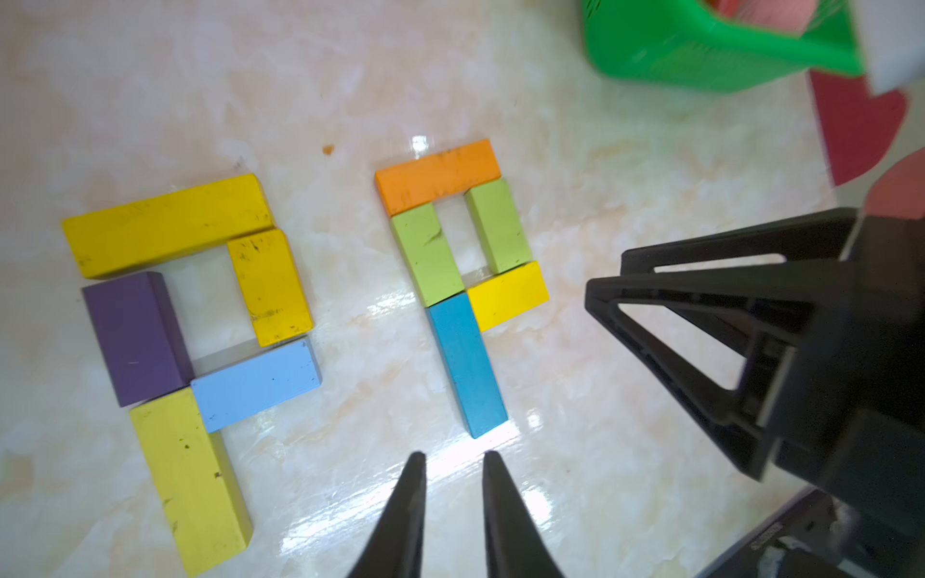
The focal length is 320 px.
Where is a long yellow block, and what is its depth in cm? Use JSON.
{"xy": [261, 256], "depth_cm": 18.5}
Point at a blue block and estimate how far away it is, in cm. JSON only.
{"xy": [451, 316], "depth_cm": 21.9}
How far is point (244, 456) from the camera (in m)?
0.190
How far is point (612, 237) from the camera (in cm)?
27.8
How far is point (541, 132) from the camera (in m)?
0.262
